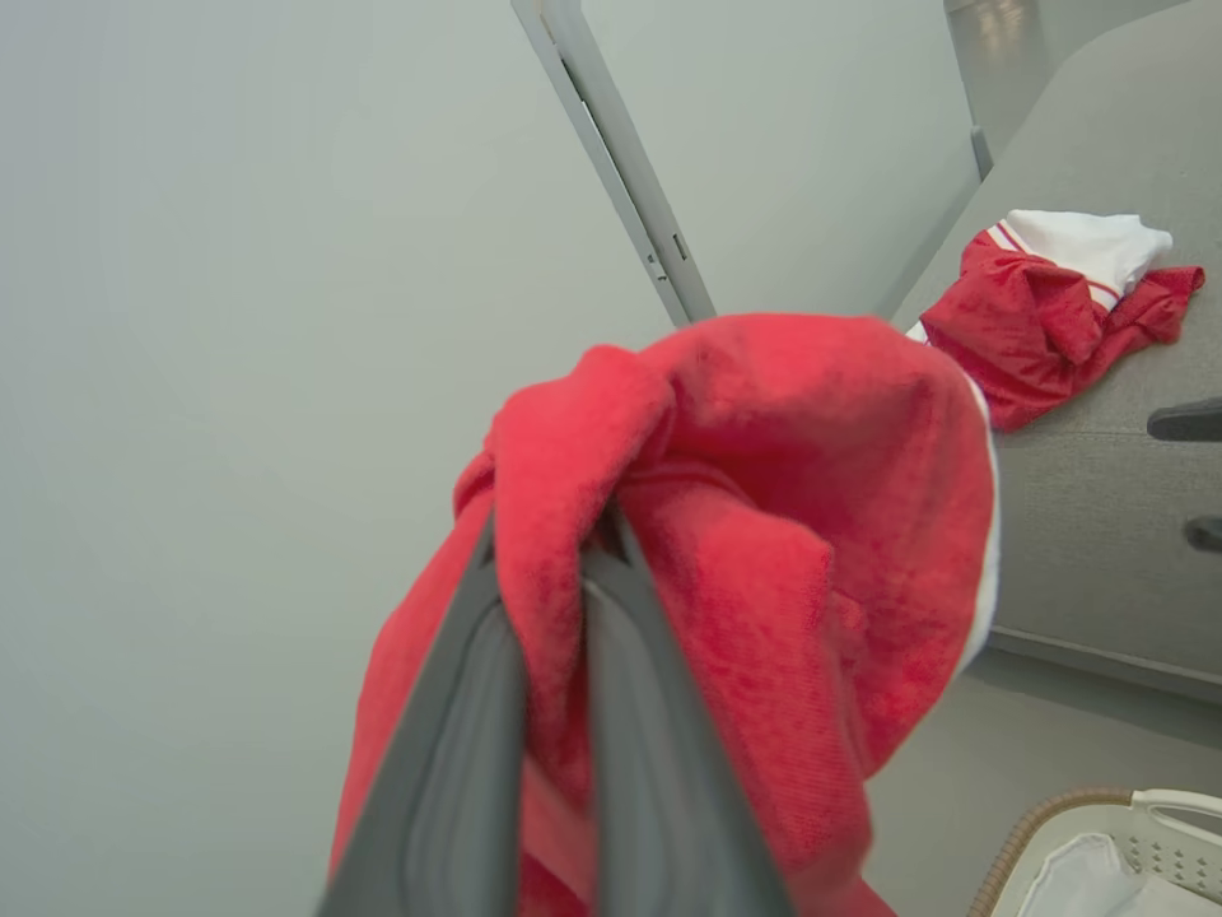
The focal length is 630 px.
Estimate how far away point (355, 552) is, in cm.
52.6
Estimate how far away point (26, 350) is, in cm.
37.3
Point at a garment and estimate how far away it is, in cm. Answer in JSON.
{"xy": [1053, 307], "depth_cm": 40.9}
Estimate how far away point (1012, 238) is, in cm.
46.0
